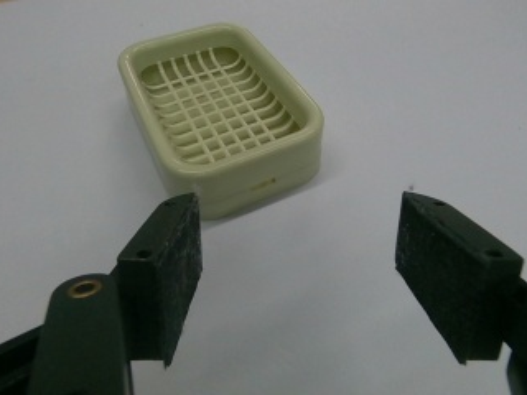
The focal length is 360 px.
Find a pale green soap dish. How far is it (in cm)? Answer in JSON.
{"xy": [229, 117], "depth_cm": 21.1}
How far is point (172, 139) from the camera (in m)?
0.19
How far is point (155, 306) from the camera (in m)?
0.07
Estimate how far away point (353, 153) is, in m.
0.21
